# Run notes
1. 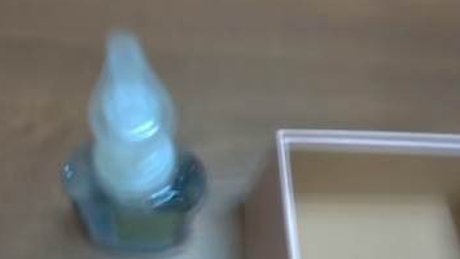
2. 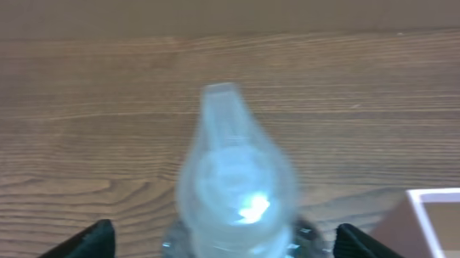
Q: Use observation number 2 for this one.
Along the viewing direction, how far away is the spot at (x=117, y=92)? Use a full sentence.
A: From where the picture was taken, the spot at (x=117, y=92) is about 0.354 m away.
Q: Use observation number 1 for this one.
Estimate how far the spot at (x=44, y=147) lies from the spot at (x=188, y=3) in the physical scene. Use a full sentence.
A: A straight line from the spot at (x=188, y=3) to the spot at (x=44, y=147) would be 0.207 m long.
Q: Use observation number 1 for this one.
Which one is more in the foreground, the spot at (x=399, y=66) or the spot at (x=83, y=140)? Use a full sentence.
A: Between the spot at (x=399, y=66) and the spot at (x=83, y=140), the lens is nearest to the spot at (x=83, y=140).
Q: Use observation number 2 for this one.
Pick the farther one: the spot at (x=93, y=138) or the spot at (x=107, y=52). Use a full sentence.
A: Between the spot at (x=93, y=138) and the spot at (x=107, y=52), the object deeper in the scene is the spot at (x=107, y=52).
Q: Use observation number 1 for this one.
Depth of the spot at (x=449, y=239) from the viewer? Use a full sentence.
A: The spot at (x=449, y=239) appears at a camera distance of 0.355 m.
